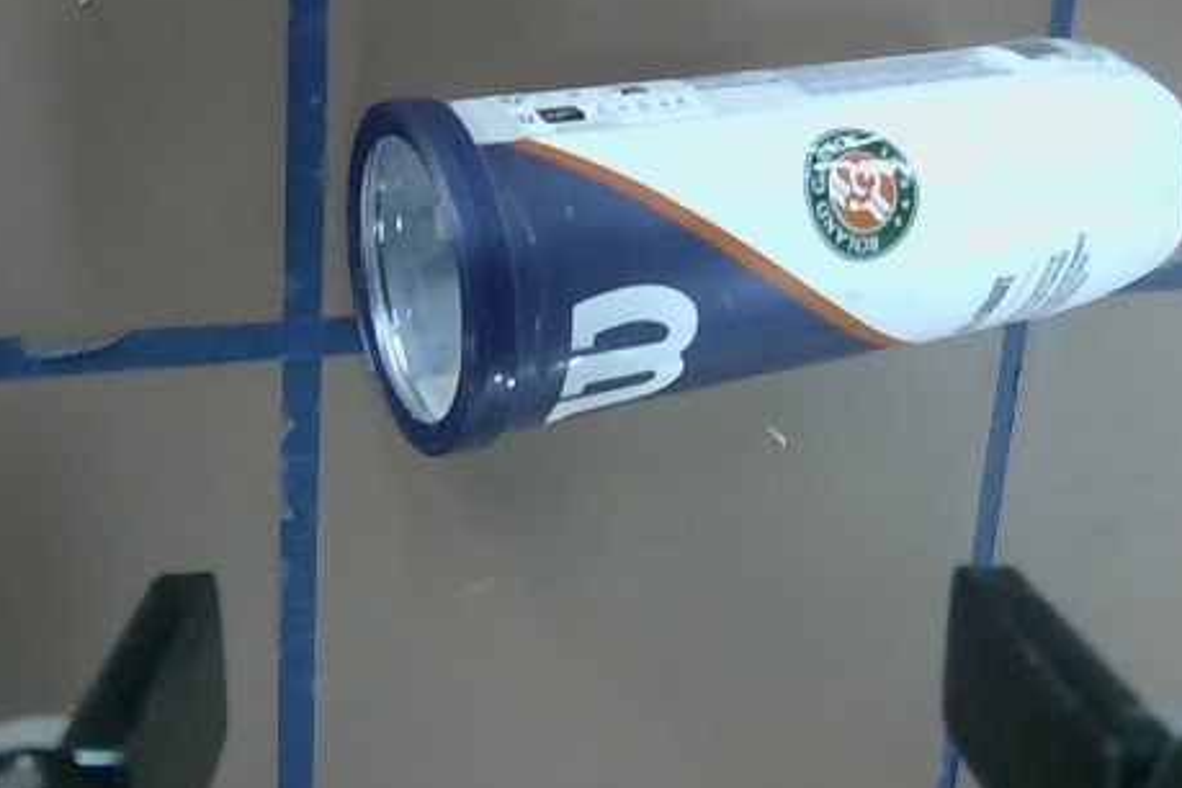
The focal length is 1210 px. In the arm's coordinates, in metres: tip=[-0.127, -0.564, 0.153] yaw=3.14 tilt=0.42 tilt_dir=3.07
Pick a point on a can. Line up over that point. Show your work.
Can: pixel (567, 256)
Where the gripper would land: (303, 336)
Error right in the picture ≈ 0.036 m
Error up in the picture ≈ 0.029 m
Picture right, in the arm's axes = (cos(yaw), sin(yaw)) = (cos(3.14), sin(3.14)) = (-1.000, 0.002)
Picture up, in the arm's axes = (-sin(yaw), cos(yaw)) = (-0.002, -1.000)
Move = error right × picture right + error up × picture up = 0.036 × (-1.000, 0.002) + 0.029 × (-0.002, -1.000) = (-0.036, -0.029) m
New position = tip + move = (-0.127, -0.564) + (-0.036, -0.029) = (-0.163, -0.593) m
Length of the move = √((-0.036)² + (-0.029)²) = 0.046 m
Lined up already (within 0.02 m)? 0.046 ≥ 0.02, so no
